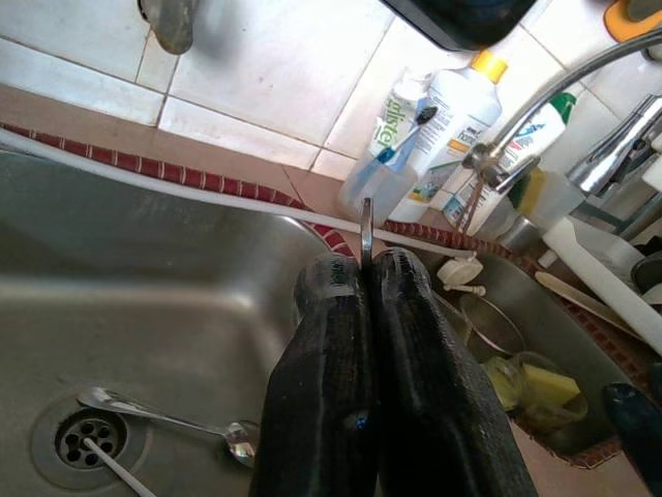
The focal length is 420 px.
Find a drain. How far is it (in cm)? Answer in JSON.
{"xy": [72, 445], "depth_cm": 31.5}
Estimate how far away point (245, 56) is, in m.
0.397
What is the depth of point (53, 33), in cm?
32.3
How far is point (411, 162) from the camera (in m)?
0.505
